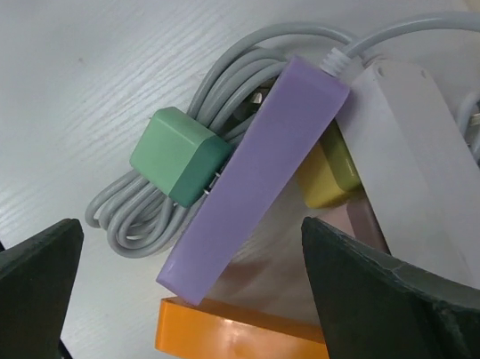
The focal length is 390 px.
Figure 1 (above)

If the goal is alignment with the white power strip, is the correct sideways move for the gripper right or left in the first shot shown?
right

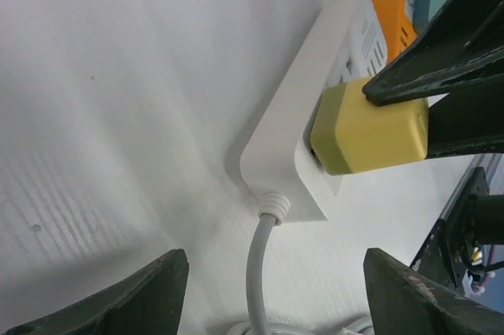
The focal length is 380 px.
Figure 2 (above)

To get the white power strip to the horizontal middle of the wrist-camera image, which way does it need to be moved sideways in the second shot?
left

